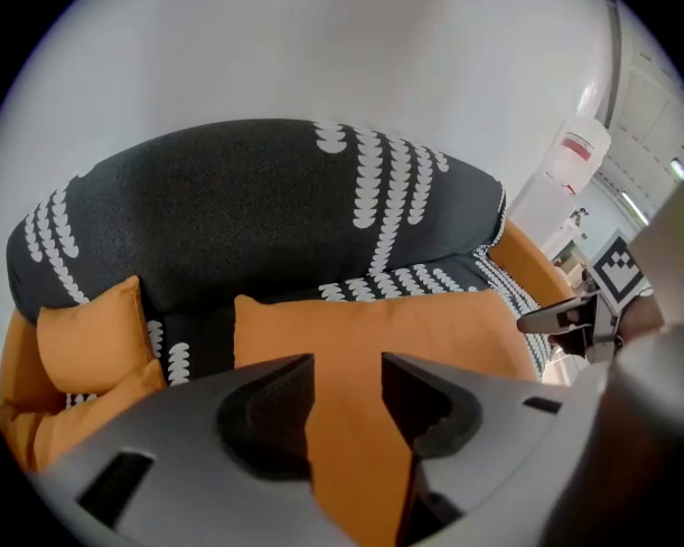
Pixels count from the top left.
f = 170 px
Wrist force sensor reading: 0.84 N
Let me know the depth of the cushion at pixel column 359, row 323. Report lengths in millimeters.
Close to 205 millimetres.
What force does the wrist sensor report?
The wrist sensor reports a force of 0.84 N.
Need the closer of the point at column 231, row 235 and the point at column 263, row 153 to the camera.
The point at column 263, row 153 is nearer.
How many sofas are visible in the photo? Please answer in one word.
One
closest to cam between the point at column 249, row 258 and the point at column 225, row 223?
The point at column 225, row 223, by the look of it.
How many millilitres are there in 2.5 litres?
There are 2,500 millilitres in 2.5 litres.
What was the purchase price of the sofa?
The price of the sofa cannot be determined from the photo.
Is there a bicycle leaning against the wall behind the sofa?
No, there is not.
